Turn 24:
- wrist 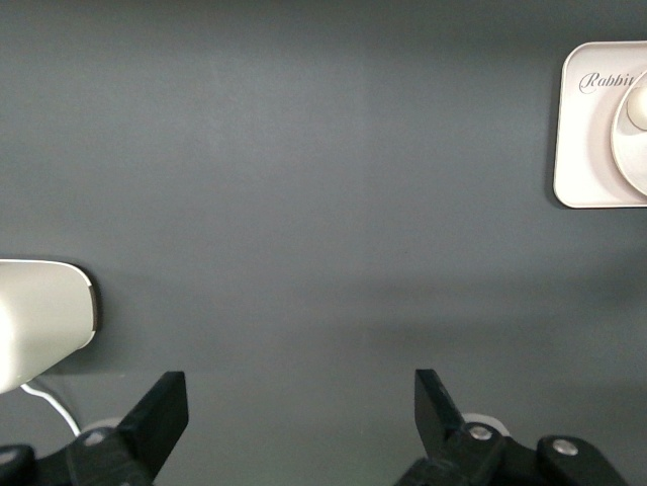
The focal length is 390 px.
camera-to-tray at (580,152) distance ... 55 cm
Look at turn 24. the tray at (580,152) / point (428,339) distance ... 35 cm
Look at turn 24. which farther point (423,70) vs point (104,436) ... Point (423,70)
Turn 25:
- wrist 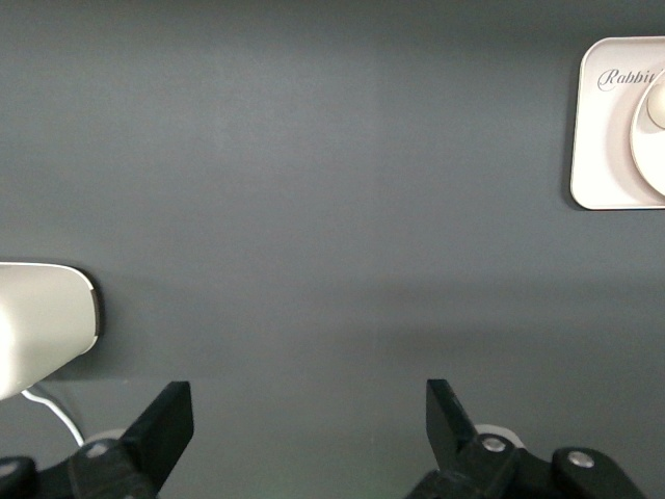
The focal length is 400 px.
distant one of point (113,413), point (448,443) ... Point (113,413)
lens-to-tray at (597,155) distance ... 55 cm
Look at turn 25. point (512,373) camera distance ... 60 cm
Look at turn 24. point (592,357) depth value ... 60 cm
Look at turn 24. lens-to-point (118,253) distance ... 58 cm
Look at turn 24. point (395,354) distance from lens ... 60 cm
